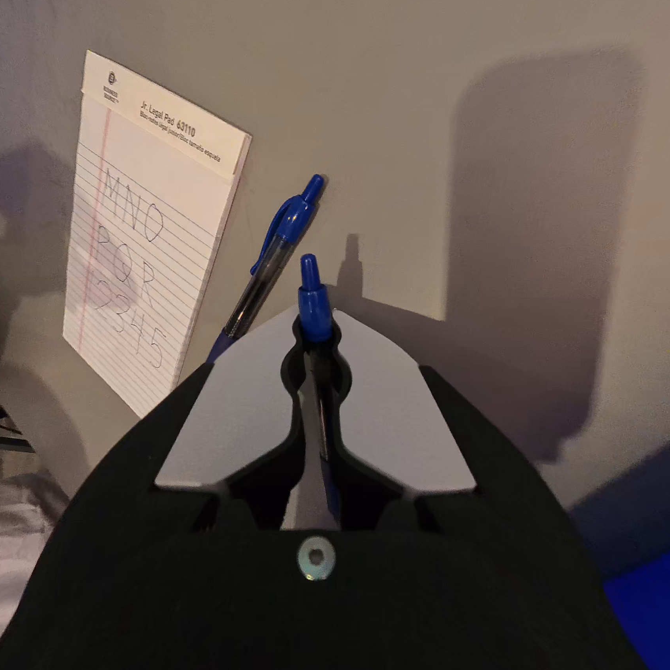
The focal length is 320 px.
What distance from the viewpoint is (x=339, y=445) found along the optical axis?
0.07m

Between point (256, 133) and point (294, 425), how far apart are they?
0.14 meters

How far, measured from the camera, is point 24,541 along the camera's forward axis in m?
0.32

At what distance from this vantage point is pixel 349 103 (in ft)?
0.41

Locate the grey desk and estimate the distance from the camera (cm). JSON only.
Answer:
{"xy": [432, 82], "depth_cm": 11.2}

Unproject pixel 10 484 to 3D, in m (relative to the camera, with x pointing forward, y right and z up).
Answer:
(0.368, -0.402, -0.185)

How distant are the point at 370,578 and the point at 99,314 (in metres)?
0.26

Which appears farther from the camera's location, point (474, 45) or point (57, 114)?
point (57, 114)

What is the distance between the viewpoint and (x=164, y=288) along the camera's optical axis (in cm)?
19.0

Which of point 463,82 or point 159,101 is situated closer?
point 463,82

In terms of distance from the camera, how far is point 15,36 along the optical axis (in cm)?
20.6

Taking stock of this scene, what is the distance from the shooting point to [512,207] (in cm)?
11.0

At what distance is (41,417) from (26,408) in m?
0.04

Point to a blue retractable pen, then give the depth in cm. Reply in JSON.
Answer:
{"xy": [311, 307], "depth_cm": 10.5}

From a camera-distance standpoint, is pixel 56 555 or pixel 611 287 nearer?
pixel 56 555

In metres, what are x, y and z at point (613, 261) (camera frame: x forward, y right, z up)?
(0.102, 0.084, 0.022)

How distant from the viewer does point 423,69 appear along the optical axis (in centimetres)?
11.2

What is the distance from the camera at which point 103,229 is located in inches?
8.03

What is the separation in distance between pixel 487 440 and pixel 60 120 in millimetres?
304
